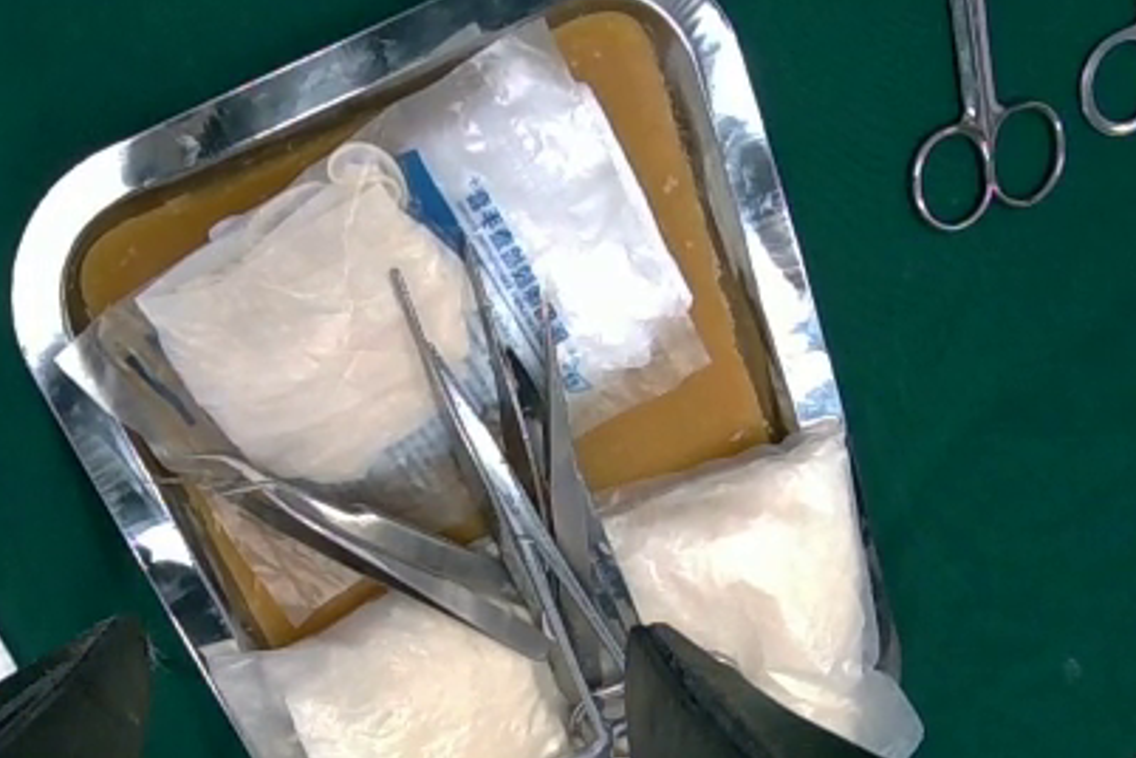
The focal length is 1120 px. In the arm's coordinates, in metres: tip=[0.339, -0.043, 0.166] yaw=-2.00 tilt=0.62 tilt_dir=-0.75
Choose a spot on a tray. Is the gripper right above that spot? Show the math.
Tray: at (642, 35)
Spot straight below the gripper: (296, 434)
Offset right in the picture ≈ 0.090 m
Offset up in the picture ≈ 0.094 m
Picture right, in the arm's axes = (cos(yaw), sin(yaw)) = (cos(-2.00), sin(-2.00)) = (-0.416, -0.909)
Picture up, in the arm's axes = (-sin(yaw), cos(yaw)) = (0.909, -0.416)
Move = offset right * picture right + offset up * picture up = 0.090 * (-0.416, -0.909) + 0.094 * (0.909, -0.416) = (0.048, -0.121) m
Target = tip + move = (0.339, -0.043) + (0.048, -0.121) = (0.387, -0.164) m
Length of the move = sqrt(0.048^2 + (-0.121)^2) = 0.130 m
Lined up (within 0.02 m)? 0.130 >= 0.02, so no
